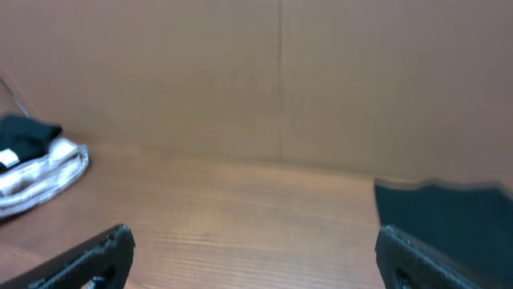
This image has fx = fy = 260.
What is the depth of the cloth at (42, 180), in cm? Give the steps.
Physical span ≈ 9.9 cm
Edge pixels: (30, 160), (52, 196)
Apparent span = √((52 − 30)² + (196 − 160)²) = 42 px
Distance = focal length × physical span / apparent span = 260 × 9.9 / 42 = 61.3 cm
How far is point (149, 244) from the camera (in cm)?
50.6
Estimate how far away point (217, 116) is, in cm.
65.7
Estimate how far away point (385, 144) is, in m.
0.590
